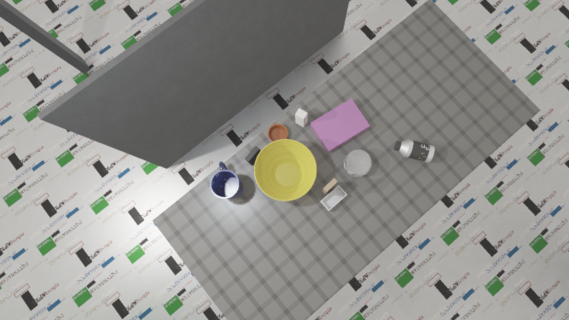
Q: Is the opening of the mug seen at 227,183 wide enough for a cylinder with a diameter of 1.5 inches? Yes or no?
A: yes
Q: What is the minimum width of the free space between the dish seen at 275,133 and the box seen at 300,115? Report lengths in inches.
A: 1.5
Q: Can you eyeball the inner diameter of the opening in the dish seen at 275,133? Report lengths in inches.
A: 2.2
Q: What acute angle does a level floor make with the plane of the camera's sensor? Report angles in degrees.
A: 11
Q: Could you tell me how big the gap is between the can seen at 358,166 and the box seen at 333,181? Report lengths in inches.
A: 2.2
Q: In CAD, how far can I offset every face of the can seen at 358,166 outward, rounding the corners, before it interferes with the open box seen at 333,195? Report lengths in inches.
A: 2.0
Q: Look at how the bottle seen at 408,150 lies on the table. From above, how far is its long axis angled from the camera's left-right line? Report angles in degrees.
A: 15
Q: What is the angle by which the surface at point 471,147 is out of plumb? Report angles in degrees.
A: 90
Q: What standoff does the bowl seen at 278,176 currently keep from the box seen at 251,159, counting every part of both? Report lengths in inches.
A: 0.7
